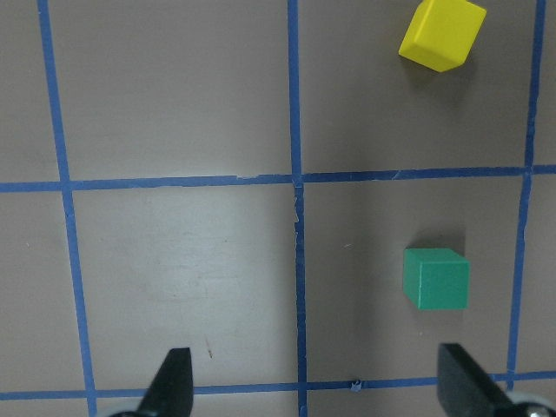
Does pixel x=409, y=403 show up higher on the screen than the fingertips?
no
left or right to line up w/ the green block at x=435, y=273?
right
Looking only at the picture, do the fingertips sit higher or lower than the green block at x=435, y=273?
lower
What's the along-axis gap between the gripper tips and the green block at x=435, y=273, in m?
0.228
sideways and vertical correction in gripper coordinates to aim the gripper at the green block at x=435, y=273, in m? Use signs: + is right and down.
(0.138, 0.028)
